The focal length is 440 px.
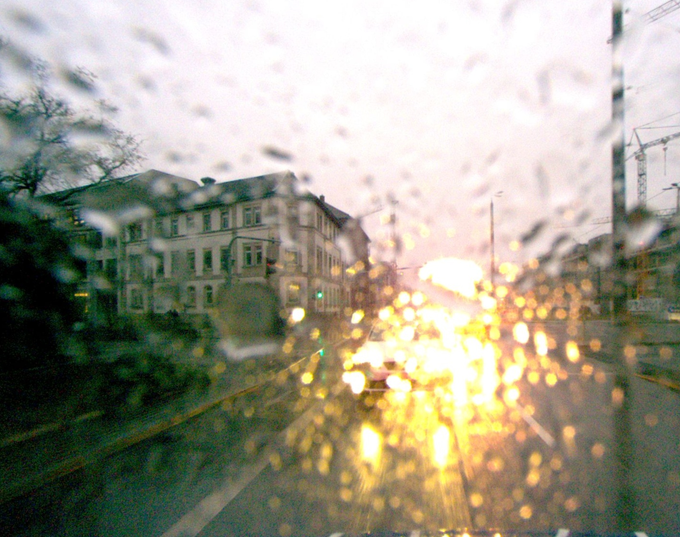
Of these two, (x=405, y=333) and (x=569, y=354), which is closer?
(x=405, y=333)

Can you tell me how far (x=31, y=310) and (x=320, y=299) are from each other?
34.4 meters

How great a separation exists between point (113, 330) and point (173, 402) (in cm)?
1885

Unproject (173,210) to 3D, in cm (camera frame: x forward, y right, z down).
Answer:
(5112, -1691, -584)

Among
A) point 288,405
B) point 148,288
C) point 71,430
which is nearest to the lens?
point 71,430

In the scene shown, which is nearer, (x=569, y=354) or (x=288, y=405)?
(x=288, y=405)

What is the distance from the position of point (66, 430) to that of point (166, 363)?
11.5 ft

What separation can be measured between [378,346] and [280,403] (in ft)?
7.66

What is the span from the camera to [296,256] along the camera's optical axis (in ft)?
166

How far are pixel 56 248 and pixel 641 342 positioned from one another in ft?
53.0

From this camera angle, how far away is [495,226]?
4059 cm

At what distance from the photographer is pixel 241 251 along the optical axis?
148 feet

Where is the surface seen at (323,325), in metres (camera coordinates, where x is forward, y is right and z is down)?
(40.07, -1.17, 5.25)

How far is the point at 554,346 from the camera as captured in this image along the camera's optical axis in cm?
1524

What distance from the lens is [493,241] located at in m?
40.5

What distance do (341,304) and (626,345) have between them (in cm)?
4722

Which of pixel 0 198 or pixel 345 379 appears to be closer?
pixel 0 198

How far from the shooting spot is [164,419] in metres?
7.54

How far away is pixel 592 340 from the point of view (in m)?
15.4

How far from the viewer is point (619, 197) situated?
10.9 metres

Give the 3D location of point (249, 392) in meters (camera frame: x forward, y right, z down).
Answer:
(9.52, -1.82, 2.63)

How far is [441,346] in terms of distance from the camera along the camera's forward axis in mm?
8339

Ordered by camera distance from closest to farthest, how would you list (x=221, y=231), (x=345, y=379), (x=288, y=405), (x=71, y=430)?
(x=71, y=430)
(x=288, y=405)
(x=345, y=379)
(x=221, y=231)
